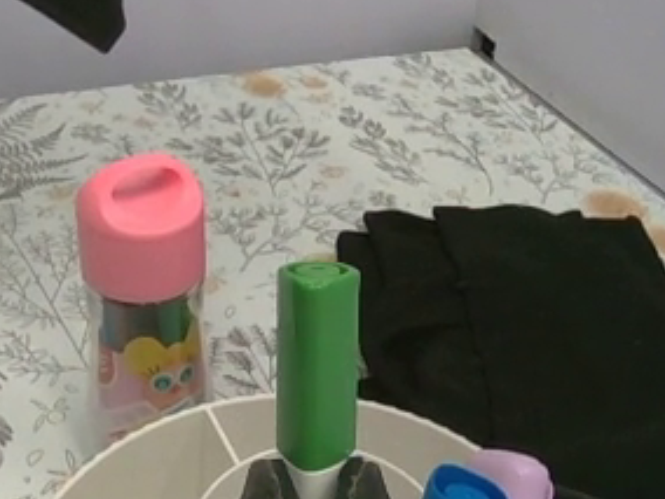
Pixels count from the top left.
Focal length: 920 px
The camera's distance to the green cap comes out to 133 millimetres.
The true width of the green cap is 12 millimetres.
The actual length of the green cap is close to 31 millimetres.
